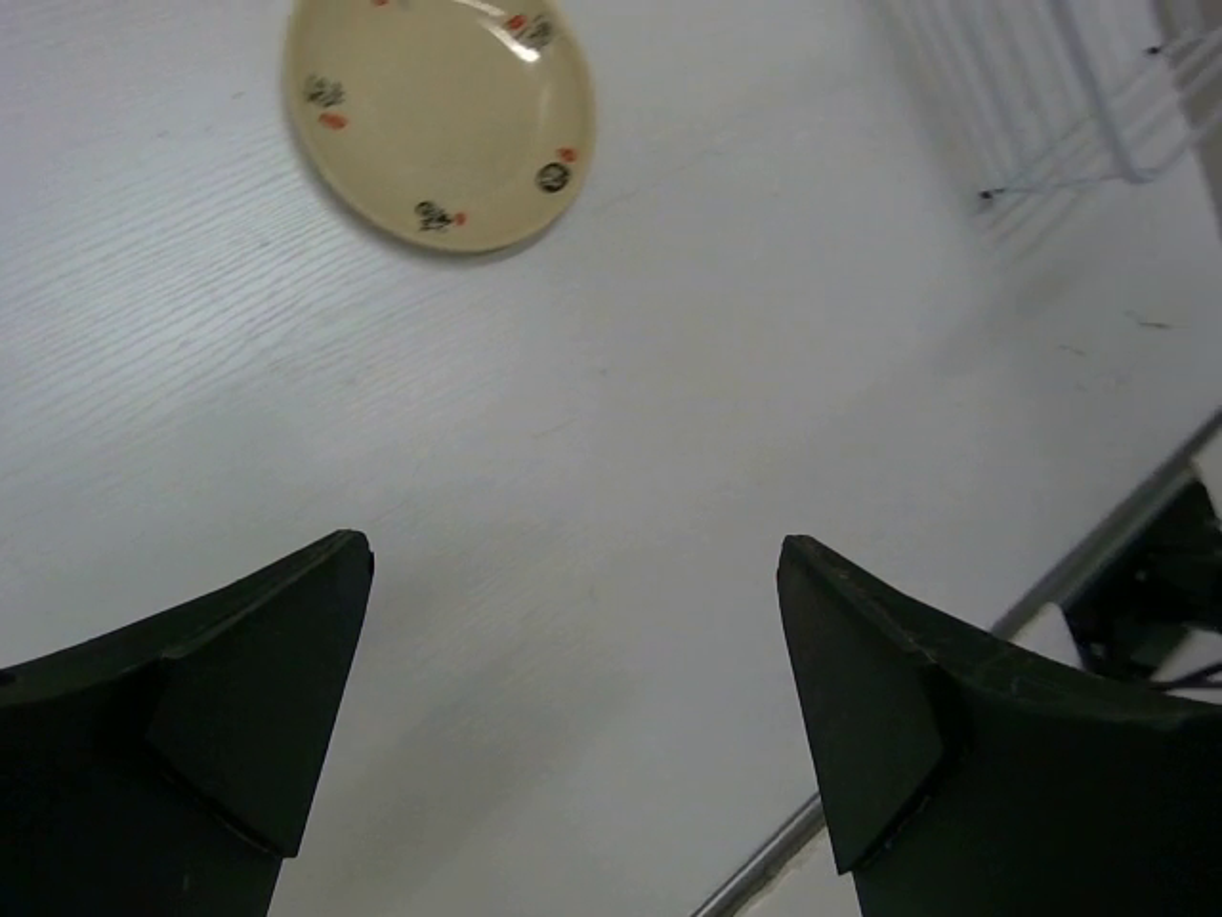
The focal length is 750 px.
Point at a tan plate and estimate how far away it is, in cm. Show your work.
Pixel: (443, 113)
Edges: (296, 126), (592, 126)
Size in the image = 592 - 296 = 296 px
Physical size ~ 14.8 cm
Distance = focal length * physical size / size in the image = 750 * 14.8 / 296 = 37.5 cm
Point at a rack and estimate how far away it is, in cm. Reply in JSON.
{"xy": [1072, 94], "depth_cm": 56.1}
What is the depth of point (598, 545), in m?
0.415
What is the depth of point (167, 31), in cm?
32.8
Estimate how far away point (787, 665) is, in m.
0.469
